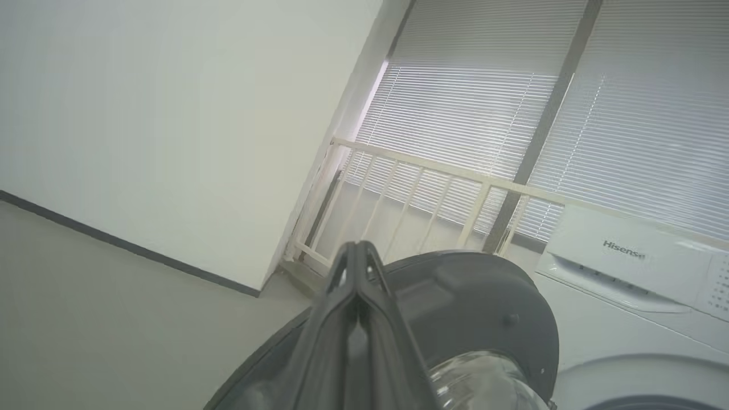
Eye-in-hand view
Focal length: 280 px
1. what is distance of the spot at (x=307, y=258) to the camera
172.0 cm.
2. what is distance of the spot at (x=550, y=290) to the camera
42.7 cm.
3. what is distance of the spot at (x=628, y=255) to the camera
38.0 cm.
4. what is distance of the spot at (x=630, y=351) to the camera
35.1 cm.
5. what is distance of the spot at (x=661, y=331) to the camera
33.8 cm.
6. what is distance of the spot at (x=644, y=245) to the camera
37.4 cm.
